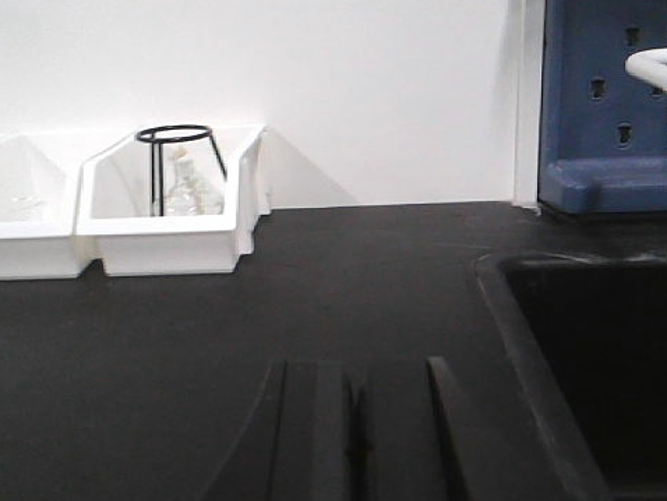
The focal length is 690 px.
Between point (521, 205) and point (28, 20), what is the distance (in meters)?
0.629

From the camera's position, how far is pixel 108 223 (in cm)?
66.6

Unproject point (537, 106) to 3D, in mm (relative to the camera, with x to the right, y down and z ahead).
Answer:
(244, -172, 814)

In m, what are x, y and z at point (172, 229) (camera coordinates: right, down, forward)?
(-0.153, -0.020, 0.660)

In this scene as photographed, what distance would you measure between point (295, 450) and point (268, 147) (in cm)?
79.3

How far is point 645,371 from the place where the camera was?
69.5 centimetres

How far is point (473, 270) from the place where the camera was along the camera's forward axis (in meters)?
0.668

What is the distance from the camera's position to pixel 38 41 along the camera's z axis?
82.9 cm

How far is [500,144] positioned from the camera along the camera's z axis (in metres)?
0.845

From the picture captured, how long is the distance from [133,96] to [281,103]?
18.1cm

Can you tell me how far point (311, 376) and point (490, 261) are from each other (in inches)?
23.45

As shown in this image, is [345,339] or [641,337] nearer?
[345,339]

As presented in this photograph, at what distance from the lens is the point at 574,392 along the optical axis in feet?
2.317

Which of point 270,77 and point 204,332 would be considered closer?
point 204,332

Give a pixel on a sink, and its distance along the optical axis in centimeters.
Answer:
[660,376], 69.6 centimeters

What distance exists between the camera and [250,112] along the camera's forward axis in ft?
2.782

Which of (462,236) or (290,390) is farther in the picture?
(462,236)

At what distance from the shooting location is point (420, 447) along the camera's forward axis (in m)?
0.093
